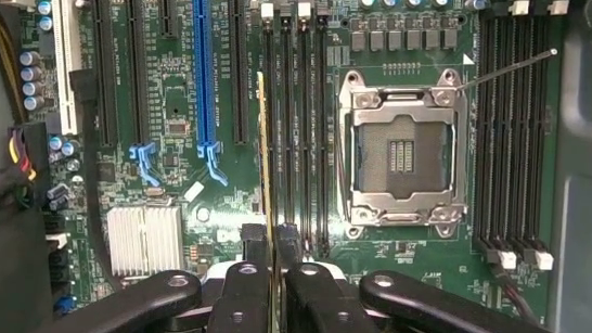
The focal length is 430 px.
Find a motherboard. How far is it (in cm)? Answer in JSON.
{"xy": [285, 61], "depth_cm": 25.4}
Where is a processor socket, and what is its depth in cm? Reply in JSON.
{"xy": [403, 135], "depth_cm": 25.3}
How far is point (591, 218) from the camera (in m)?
0.228
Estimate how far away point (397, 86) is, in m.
0.251
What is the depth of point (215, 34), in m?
0.257
